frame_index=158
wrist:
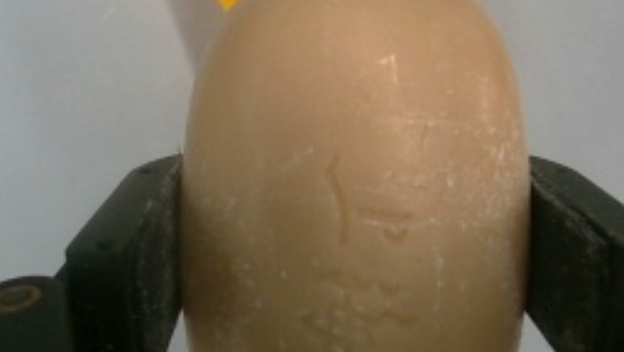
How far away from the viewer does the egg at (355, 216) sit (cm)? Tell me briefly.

That's 7.0cm.

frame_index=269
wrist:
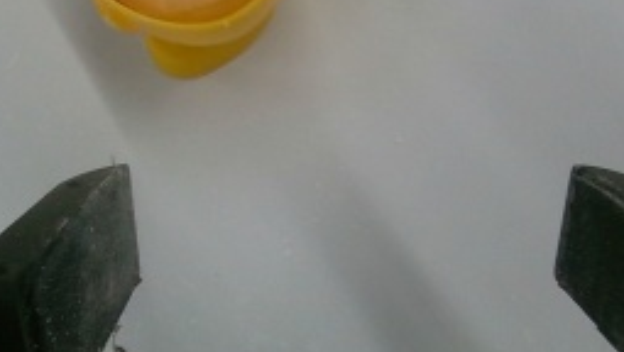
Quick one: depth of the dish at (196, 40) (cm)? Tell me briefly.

Roughly 14.9cm from the viewpoint.

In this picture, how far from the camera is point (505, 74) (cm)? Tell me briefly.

About 17.8cm.

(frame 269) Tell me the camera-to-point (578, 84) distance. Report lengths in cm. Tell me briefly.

Somewhere near 17.5cm.

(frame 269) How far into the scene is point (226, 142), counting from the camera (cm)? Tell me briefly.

Its depth is about 17.4cm.

